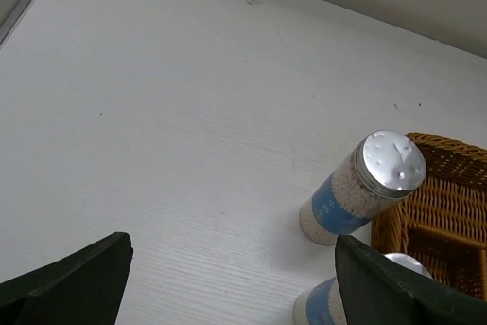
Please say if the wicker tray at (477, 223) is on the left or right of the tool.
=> Right
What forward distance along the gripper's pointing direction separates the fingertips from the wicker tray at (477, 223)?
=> 0.194 meters
